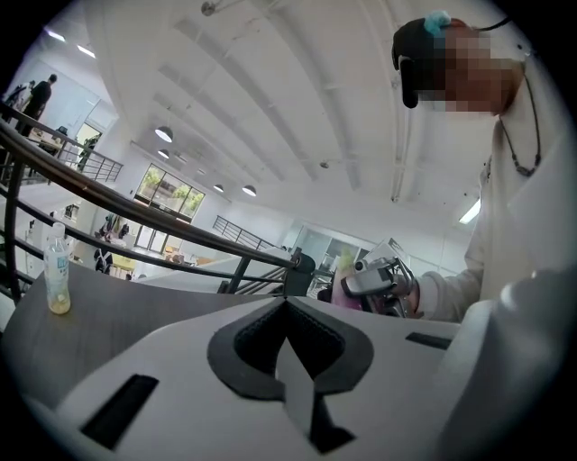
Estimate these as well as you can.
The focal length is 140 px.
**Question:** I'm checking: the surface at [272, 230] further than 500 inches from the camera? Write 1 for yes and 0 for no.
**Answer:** 0

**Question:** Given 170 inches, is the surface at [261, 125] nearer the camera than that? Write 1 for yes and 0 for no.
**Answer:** 1

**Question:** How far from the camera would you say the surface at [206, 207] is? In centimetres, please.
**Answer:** 667.6 centimetres or so.

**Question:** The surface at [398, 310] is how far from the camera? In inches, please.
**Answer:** It's roughly 5.9 inches from the lens.

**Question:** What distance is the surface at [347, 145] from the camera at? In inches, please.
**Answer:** Roughly 101.8 inches from the viewpoint.

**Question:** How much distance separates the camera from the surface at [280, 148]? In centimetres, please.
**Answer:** The surface at [280, 148] sits about 371.5 centimetres away.

